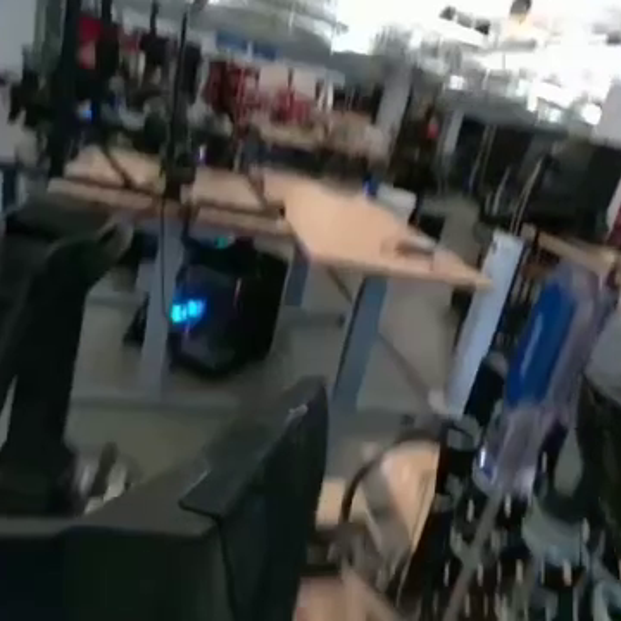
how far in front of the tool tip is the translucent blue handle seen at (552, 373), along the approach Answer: 0.12 metres
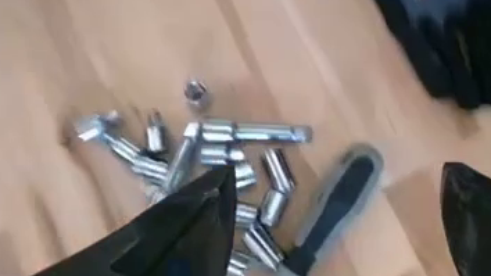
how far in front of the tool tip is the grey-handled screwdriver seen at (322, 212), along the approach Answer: 0.13 metres
